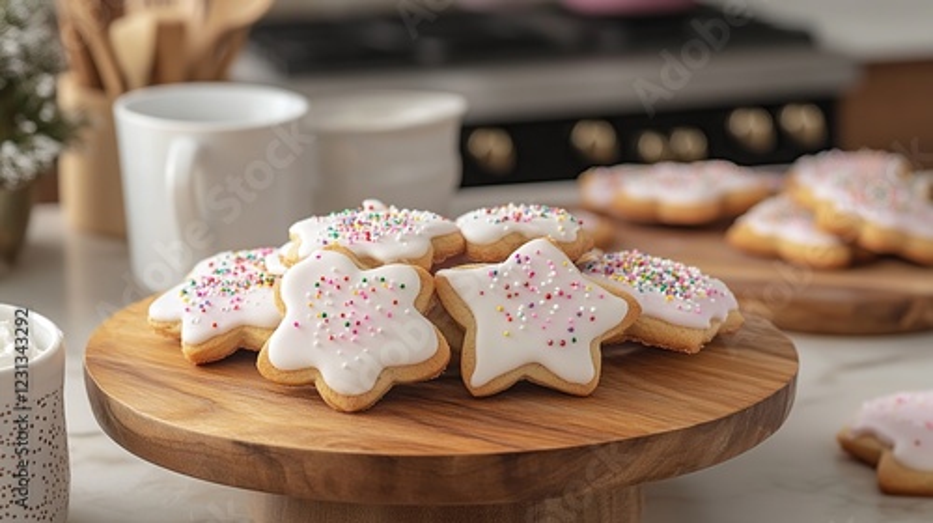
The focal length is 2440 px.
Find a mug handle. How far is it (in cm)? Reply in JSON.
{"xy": [181, 182], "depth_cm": 123.8}
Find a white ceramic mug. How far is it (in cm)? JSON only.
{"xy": [209, 172], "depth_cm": 124.3}
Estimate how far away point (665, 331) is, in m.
1.037
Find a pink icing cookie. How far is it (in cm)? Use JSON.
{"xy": [532, 320], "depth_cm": 100.5}
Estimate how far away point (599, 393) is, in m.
0.999
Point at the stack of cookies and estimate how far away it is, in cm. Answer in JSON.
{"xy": [441, 301], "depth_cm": 101.6}
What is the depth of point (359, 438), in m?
0.952
